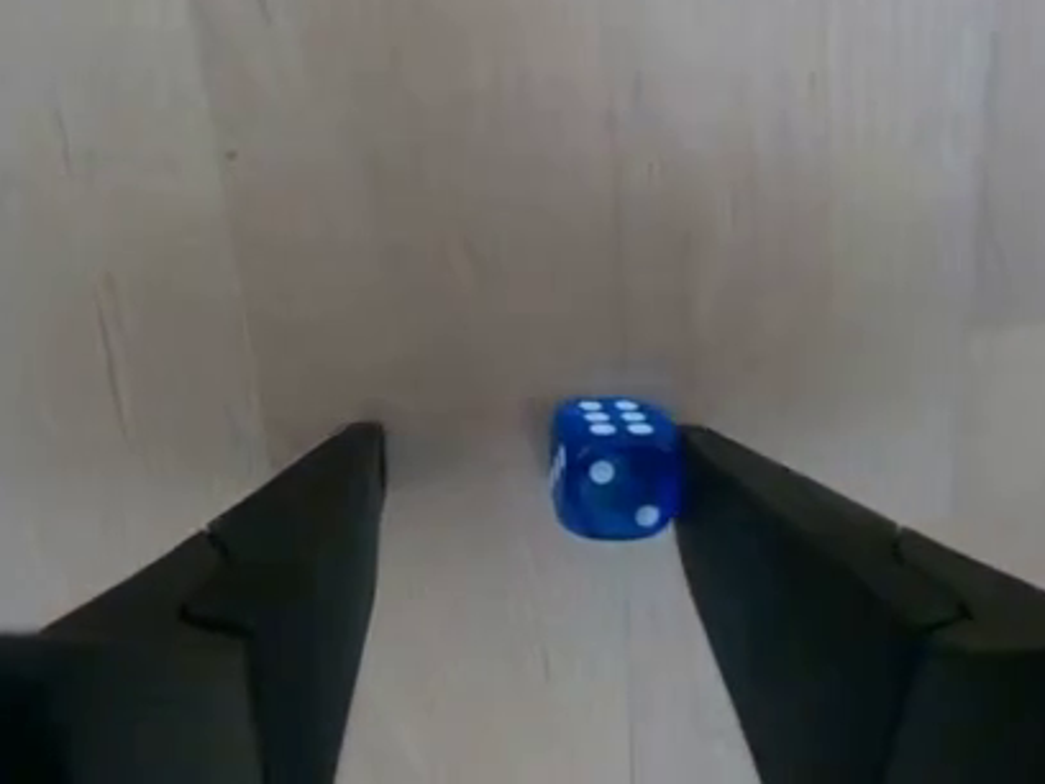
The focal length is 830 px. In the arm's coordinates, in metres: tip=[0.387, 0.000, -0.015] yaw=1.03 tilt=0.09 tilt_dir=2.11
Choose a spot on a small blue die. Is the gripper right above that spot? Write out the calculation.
Small blue die: pixel (615, 470)
Spot straight below the gripper: (537, 460)
Offset right in the image ≈ 0.007 m
Offset up in the image ≈ 0.005 m
Image right, in the arm's axes = (cos(yaw), sin(yaw)) = (cos(1.03), sin(1.03)) = (0.515, 0.857)
Image up, in the arm's axes = (-sin(yaw), cos(yaw)) = (-0.857, 0.515)
Move = offset right × image right + offset up × image up = 0.007 × (0.515, 0.857) + 0.005 × (-0.857, 0.515) = (-0.001, 0.009) m
New position = tip + move = (0.387, 0.000) + (-0.001, 0.009) = (0.386, 0.009) m
Distance to move = √((-0.001)² + 0.009²) = 0.009 m
Lined up (within 0.02 m)? 0.009 < 0.02, so yes
